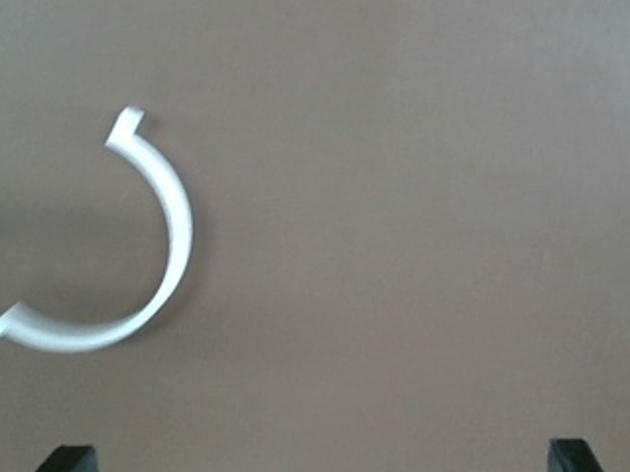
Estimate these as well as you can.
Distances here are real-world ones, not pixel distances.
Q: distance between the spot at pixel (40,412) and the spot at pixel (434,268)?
They're about 30.7 cm apart.

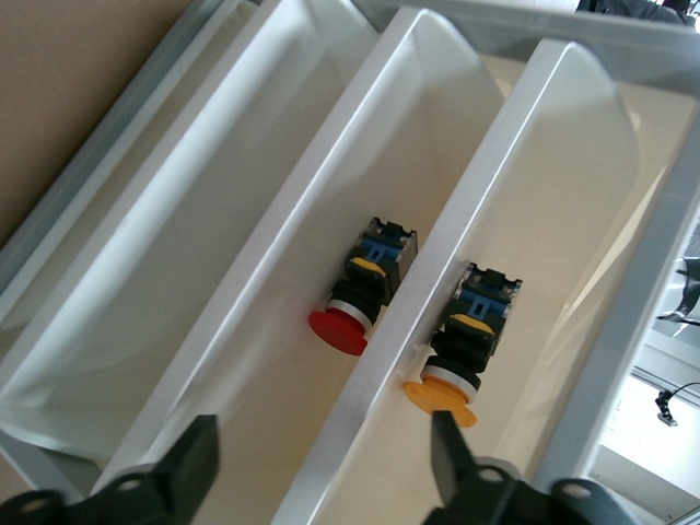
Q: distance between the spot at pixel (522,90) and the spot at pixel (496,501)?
They're about 15.0 cm apart.

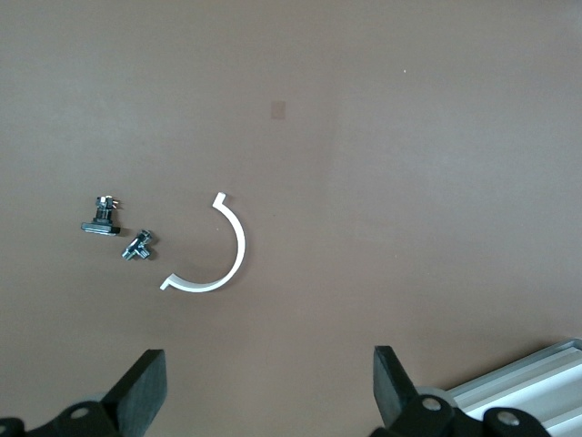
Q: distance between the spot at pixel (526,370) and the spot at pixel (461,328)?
They're about 11.3 cm apart.

